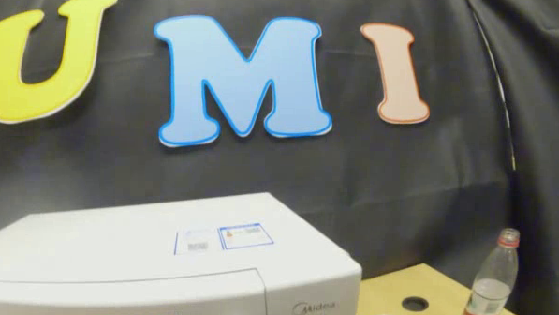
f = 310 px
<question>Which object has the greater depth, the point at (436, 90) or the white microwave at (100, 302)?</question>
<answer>point at (436, 90)</answer>
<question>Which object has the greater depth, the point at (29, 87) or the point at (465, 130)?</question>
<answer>point at (465, 130)</answer>
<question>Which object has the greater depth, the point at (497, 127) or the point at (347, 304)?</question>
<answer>point at (497, 127)</answer>
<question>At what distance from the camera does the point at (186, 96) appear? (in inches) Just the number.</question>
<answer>21.6</answer>
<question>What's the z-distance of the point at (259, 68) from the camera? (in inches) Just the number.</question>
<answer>23.4</answer>
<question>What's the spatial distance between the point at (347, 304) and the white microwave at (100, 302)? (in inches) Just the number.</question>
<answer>7.0</answer>
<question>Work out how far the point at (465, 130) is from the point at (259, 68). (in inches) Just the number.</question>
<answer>23.2</answer>
